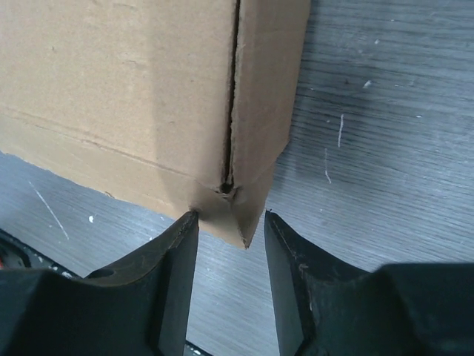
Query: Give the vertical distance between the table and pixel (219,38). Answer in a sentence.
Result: Measured up from the table, pixel (219,38) is at 61 mm.
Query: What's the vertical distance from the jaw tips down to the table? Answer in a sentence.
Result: The tool tip's height over the table is 41 mm.
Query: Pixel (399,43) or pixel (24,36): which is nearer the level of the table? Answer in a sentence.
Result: Of pixel (399,43) and pixel (24,36), pixel (399,43) is lower.
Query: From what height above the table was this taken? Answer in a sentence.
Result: The lens's height over the table is 150 mm.
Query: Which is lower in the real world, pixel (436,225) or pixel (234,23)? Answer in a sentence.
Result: Of pixel (436,225) and pixel (234,23), pixel (436,225) is lower.
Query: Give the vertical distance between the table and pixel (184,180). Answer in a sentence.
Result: Pixel (184,180) is 58 mm above the table.
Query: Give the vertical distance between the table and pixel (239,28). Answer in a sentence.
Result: Relative to the table, the height of pixel (239,28) is 60 mm.
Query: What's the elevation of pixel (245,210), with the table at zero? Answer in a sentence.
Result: Pixel (245,210) is 46 mm above the table.
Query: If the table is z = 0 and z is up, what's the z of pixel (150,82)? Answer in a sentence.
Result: Pixel (150,82) is 62 mm above the table.
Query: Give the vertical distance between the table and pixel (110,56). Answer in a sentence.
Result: Measured up from the table, pixel (110,56) is at 62 mm.
